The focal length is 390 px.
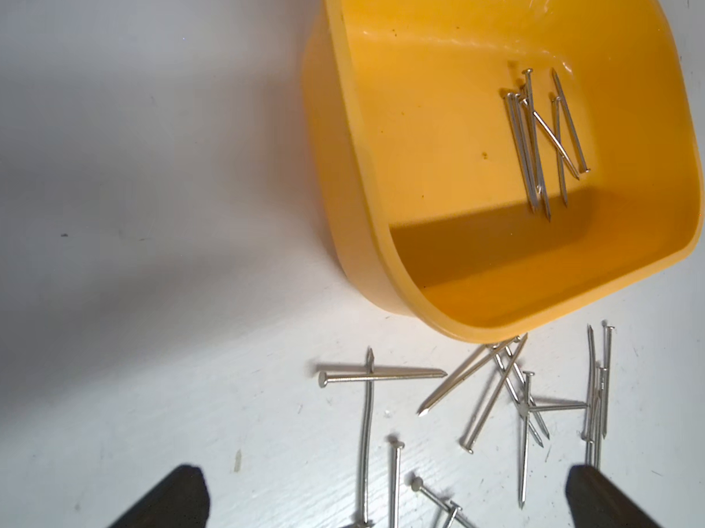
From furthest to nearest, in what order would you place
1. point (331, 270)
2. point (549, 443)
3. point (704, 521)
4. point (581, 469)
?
point (704, 521) > point (549, 443) > point (331, 270) > point (581, 469)

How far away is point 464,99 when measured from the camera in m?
0.23

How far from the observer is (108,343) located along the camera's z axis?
0.15 m

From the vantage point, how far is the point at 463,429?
8.29 inches

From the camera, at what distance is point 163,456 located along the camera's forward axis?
0.15 metres

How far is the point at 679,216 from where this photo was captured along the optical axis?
0.23 meters

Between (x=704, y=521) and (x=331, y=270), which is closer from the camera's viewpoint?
(x=331, y=270)

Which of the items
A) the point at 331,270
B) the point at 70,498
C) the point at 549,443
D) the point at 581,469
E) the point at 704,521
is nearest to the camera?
the point at 581,469

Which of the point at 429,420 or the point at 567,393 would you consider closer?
the point at 429,420

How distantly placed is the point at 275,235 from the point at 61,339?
82 millimetres

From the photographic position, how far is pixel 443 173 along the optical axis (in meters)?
0.22

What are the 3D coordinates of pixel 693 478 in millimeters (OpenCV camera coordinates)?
(292, 172, 306)

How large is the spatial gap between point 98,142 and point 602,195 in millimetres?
301

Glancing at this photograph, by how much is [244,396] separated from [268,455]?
0.03m

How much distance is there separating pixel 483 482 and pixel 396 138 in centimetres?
18.5

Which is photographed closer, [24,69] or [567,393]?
[24,69]

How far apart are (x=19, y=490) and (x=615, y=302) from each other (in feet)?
1.13

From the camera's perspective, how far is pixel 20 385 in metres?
0.14

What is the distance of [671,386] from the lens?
0.30 metres

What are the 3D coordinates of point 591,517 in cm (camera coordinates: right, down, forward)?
(5.2, 5.1, 7.9)

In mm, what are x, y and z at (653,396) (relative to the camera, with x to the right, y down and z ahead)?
(244, 100, 292)

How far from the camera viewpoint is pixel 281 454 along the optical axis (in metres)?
0.17

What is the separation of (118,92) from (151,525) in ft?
0.47
